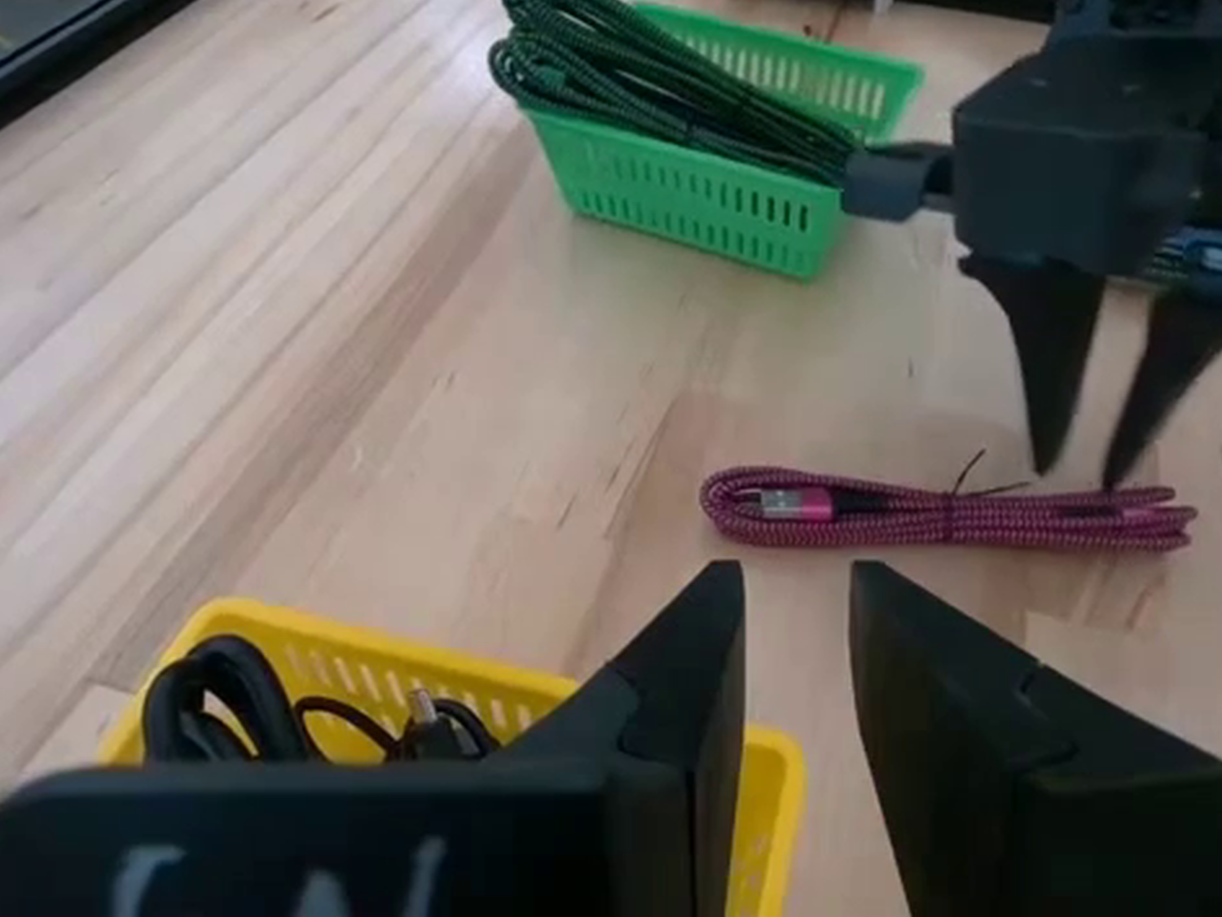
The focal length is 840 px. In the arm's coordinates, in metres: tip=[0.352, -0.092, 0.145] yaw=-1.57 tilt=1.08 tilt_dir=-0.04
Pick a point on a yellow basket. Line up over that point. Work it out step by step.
Yellow basket: pixel (343, 661)
Where the gripper would land: (725, 908)
Gap right in the picture ≈ -0.097 m
Gap up in the picture ≈ 0.041 m
Picture right, in the arm's axes = (cos(yaw), sin(yaw)) = (cos(-1.57), sin(-1.57)) = (0.001, -1.000)
Picture up, in the arm's axes = (-sin(yaw), cos(yaw)) = (1.000, 0.001)
Move = gap right × picture right + gap up × picture up = -0.097 × (0.001, -1.000) + 0.041 × (1.000, 0.001) = (0.041, 0.097) m
New position = tip + move = (0.352, -0.092) + (0.041, 0.097) = (0.393, 0.005) m
Distance to move = √(0.041² + 0.097²) = 0.105 m
Lined up before the move (within 0.02 m)? 0.105 ≥ 0.02, so no
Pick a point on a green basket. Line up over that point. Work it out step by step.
Green basket: pixel (757, 216)
Where the gripper would land: (725, 908)
Gap right in the picture ≈ 0.010 m
Gap up in the picture ≈ 0.251 m
Picture right, in the arm's axes = (cos(yaw), sin(yaw)) = (cos(-1.57), sin(-1.57)) = (0.001, -1.000)
Picture up, in the arm's axes = (-sin(yaw), cos(yaw)) = (1.000, 0.001)
Move = gap right × picture right + gap up × picture up = 0.010 × (0.001, -1.000) + 0.251 × (1.000, 0.001) = (0.251, -0.010) m
New position = tip + move = (0.352, -0.092) + (0.251, -0.010) = (0.603, -0.102) m
Distance to move = √(0.251² + (-0.010)²) = 0.251 m
Lined up before the move (within 0.02 m)? 0.251 ≥ 0.02, so no
